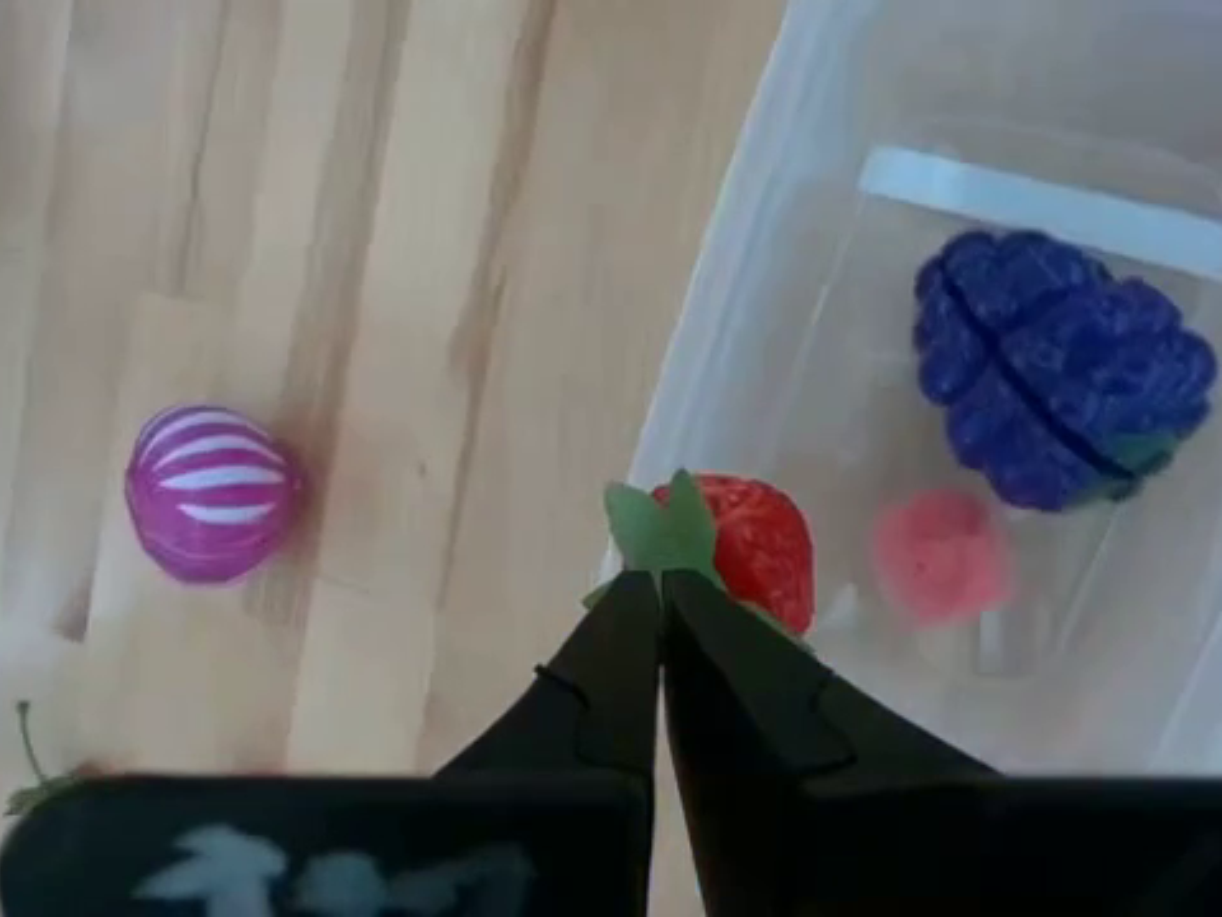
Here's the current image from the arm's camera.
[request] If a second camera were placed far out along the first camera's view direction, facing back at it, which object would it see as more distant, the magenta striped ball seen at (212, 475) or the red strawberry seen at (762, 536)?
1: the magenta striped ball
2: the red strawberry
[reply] 2: the red strawberry
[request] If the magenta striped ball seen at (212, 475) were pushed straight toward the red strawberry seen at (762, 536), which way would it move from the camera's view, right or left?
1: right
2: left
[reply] 1: right
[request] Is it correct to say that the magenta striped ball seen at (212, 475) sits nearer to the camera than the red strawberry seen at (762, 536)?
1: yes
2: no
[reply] 2: no
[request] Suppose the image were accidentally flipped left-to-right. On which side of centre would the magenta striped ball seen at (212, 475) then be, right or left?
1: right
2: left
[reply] 1: right
